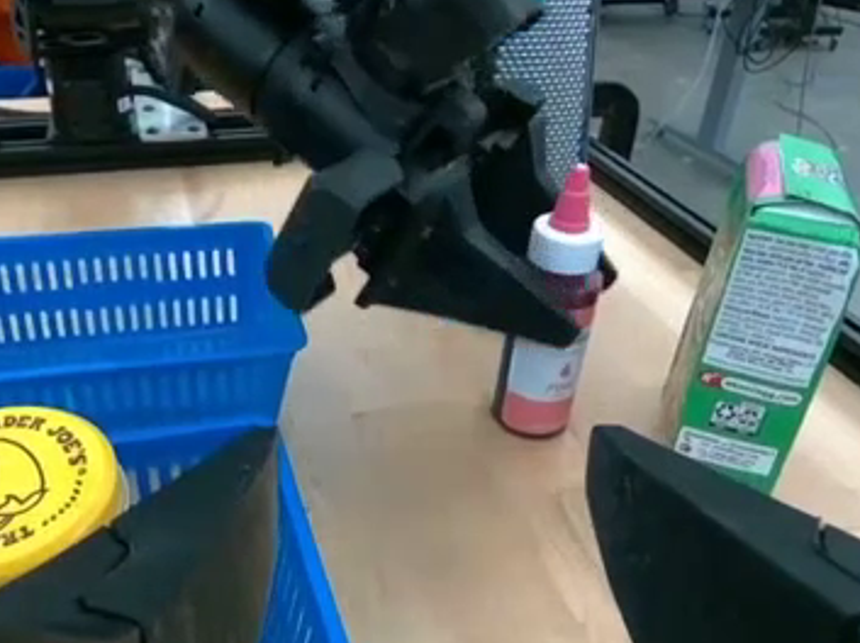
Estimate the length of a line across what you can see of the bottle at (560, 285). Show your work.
True span ≈ 11.6 cm
Opposite edges: (525, 433), (589, 168)
Span in pixels = √((589 − 525)² + (433 − 168)²) = 273 px
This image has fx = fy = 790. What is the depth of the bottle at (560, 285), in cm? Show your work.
Depth = focal length × true span / span in pixels = 790 × 11.6 / 273 = 33.6 cm
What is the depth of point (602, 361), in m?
0.398
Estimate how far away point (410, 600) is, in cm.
27.2
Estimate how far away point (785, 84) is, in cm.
369.3
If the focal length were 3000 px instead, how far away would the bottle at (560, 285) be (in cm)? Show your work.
Depth = focal length × true span / span in pixels = 3000 × 11.6 / 273 = 127.5 cm
